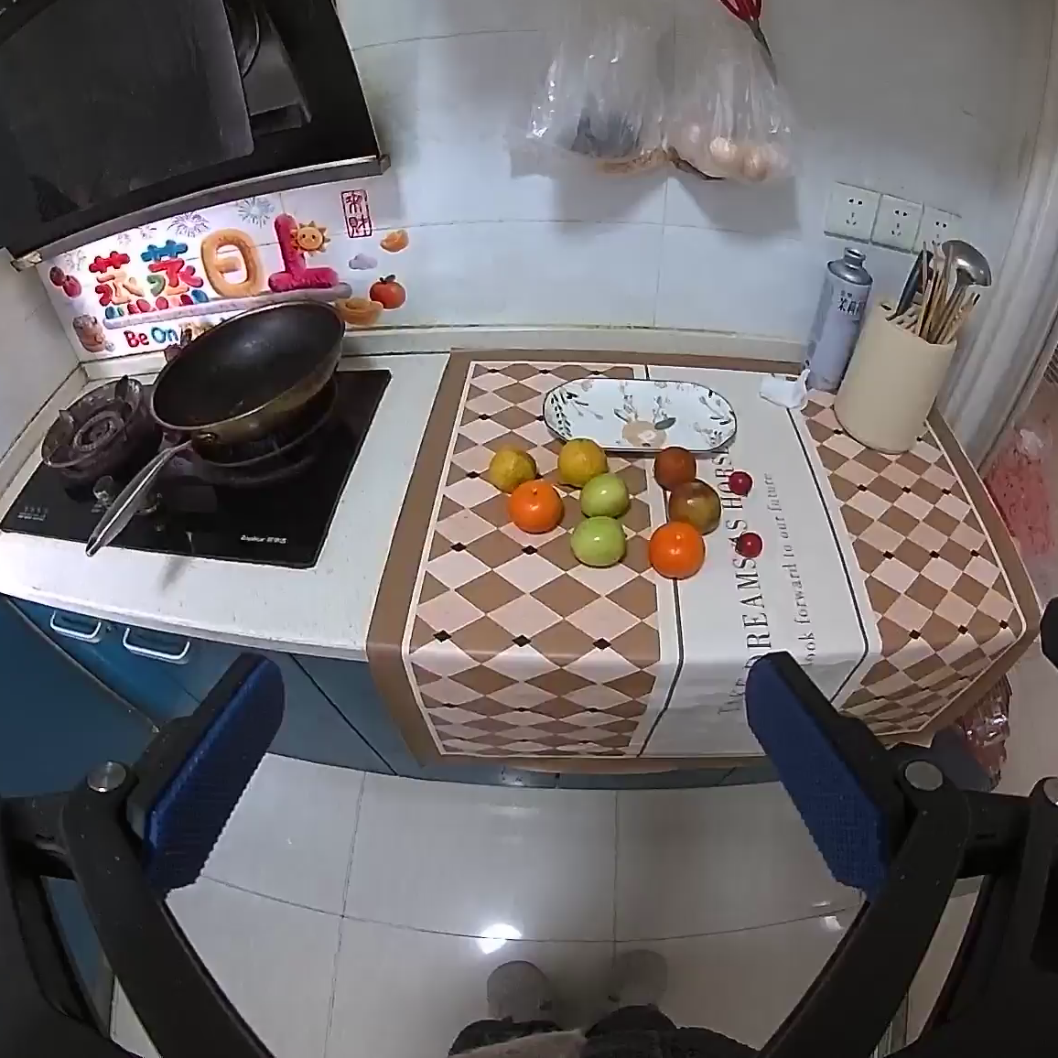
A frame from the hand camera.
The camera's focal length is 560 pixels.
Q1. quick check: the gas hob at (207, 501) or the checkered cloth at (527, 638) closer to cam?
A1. checkered cloth

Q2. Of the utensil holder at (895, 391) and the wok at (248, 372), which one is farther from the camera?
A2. wok

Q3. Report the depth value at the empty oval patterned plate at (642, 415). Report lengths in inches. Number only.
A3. 31.7

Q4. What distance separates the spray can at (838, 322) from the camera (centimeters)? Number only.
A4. 75.8

